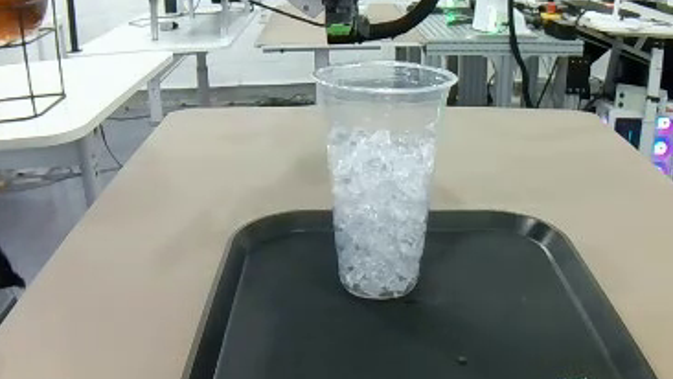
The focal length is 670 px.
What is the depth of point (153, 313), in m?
0.441
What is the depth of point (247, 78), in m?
3.739
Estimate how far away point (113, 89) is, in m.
1.040
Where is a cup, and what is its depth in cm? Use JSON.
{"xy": [381, 206], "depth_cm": 41.8}
